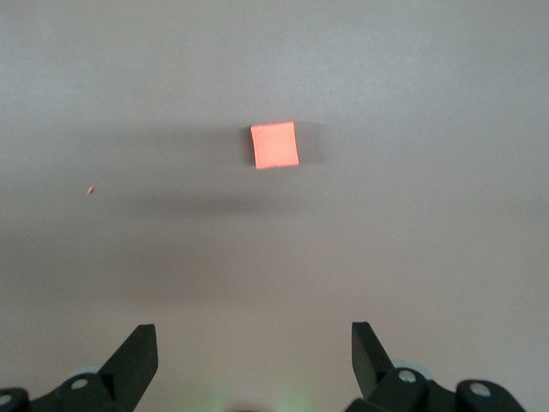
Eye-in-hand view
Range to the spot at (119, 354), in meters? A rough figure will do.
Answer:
0.12 meters from the camera.
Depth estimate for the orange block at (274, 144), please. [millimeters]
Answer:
The depth is 480 millimeters.
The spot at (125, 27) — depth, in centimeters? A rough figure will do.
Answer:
48 centimeters or so.
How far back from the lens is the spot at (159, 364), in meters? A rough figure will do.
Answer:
Approximately 0.66 meters.
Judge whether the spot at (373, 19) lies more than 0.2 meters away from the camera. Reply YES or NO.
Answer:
YES.
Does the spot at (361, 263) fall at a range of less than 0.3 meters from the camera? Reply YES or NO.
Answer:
NO.
